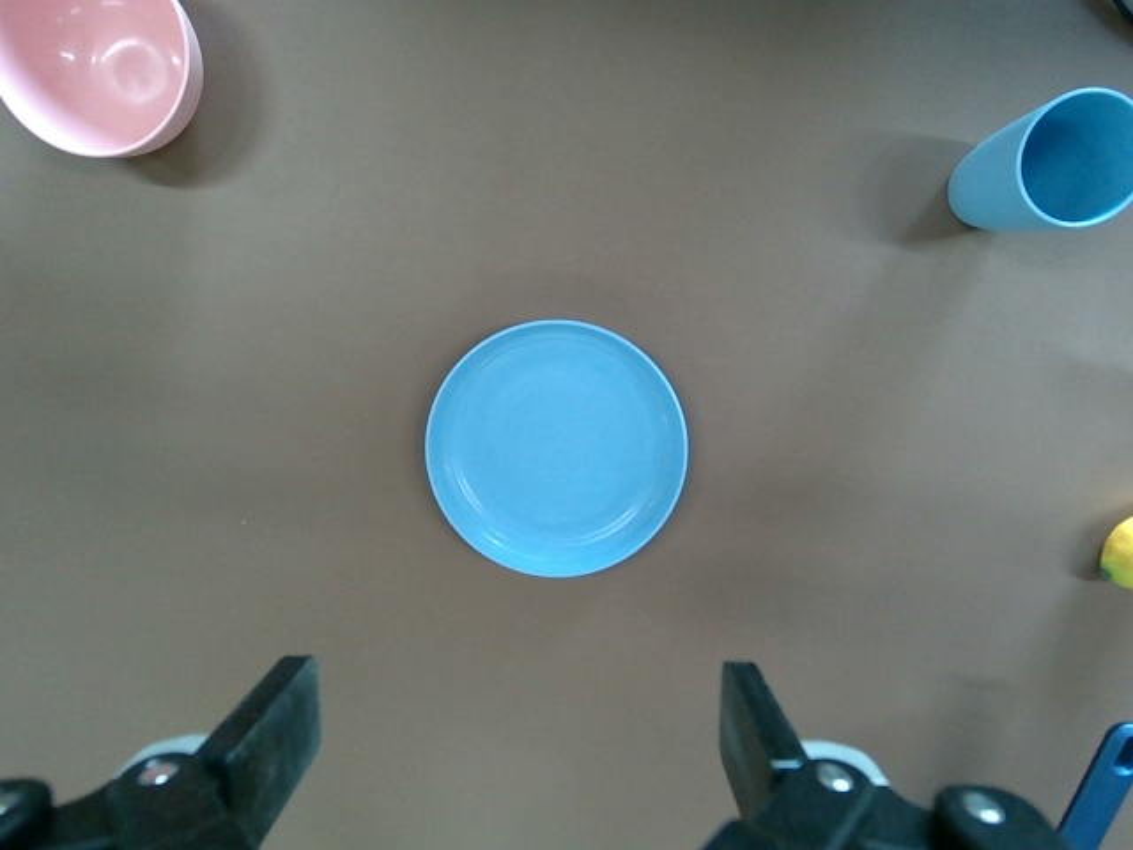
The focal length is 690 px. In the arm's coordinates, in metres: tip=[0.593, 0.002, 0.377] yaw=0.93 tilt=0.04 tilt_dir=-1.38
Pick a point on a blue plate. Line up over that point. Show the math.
Blue plate: at (556, 438)
Spot straight below the gripper: (565, 433)
Error right in the picture: about -0.006 m
Error up in the picture: about -0.003 m
Picture right, in the arm's axes = (cos(yaw), sin(yaw)) = (cos(0.93), sin(0.93)) = (0.598, 0.802)
Picture up, in the arm's axes = (-sin(yaw), cos(yaw)) = (-0.802, 0.598)
Move = error right * picture right + error up * picture up = -0.006 * (0.598, 0.802) + (-0.003) * (-0.802, 0.598) = (-0.001, -0.007) m
Target = tip + move = (0.593, 0.002) + (-0.001, -0.007) = (0.592, -0.005) m
Length of the move = sqrt((-0.001)^2 + (-0.007)^2) = 0.007 m
Lined up already (within 0.02 m)? 0.007 < 0.02, so yes
